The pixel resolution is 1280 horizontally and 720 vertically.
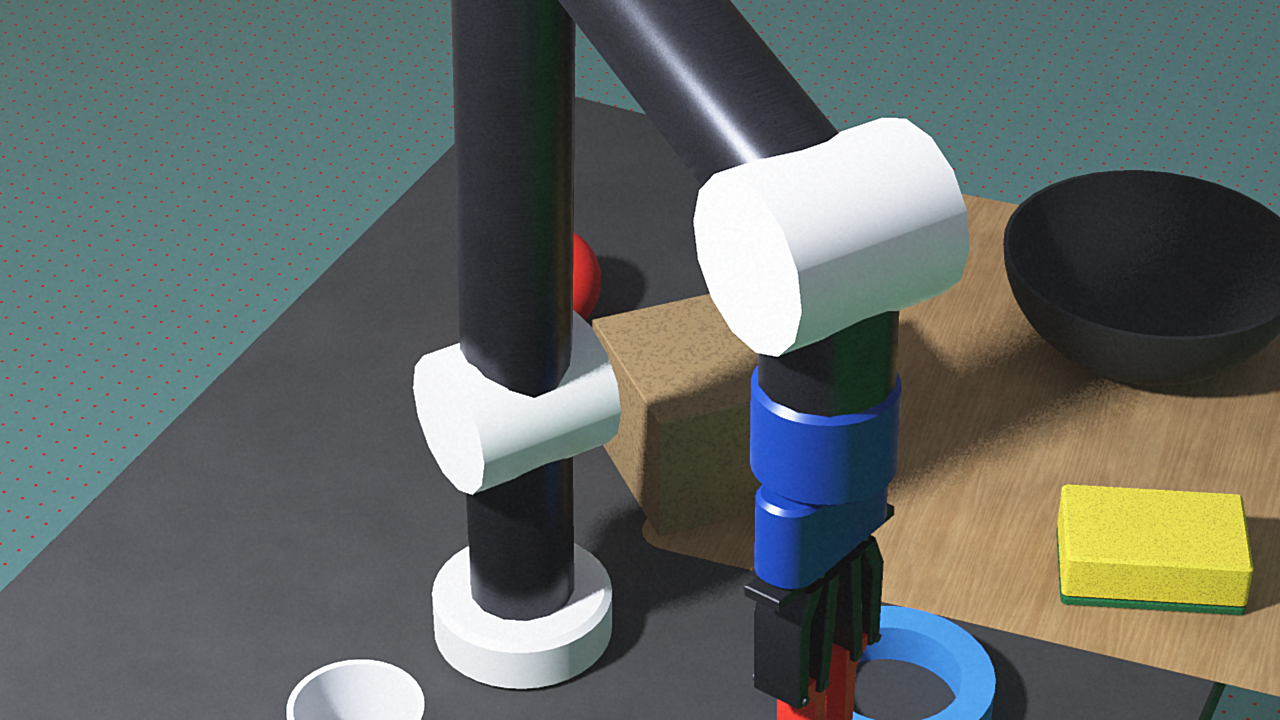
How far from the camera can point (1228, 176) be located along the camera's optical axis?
350.1 cm

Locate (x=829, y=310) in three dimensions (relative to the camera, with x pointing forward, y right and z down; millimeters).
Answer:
(1050, 75, -20)

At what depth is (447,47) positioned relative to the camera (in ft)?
12.36

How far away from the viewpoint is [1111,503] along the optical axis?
1552 mm

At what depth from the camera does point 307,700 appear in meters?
1.36

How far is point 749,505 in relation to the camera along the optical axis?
5.229 feet

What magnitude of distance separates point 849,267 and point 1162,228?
0.79 meters

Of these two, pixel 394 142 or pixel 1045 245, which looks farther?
pixel 394 142

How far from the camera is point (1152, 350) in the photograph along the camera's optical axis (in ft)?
5.35

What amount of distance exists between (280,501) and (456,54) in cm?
43.1

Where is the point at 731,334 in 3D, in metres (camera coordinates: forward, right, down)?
(1.601, 0.056, -0.015)

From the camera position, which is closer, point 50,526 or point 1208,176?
point 50,526

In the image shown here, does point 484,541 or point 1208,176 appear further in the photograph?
point 1208,176

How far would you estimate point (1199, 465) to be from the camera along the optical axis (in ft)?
5.38

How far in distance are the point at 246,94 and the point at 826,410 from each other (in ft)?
8.75

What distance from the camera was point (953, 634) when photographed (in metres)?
1.48

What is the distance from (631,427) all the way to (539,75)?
375 millimetres
